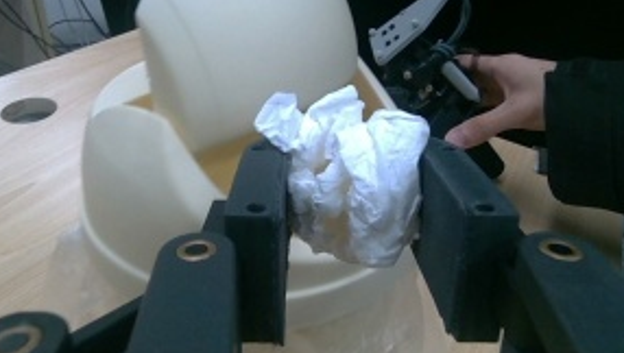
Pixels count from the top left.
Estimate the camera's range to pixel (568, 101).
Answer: 310 mm
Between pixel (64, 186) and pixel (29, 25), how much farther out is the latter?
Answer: 1113 mm
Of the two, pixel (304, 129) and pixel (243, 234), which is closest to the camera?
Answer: pixel (243, 234)
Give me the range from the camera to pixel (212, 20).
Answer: 128 mm
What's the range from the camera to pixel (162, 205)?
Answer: 133 mm
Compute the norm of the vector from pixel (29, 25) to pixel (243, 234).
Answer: 1754 mm
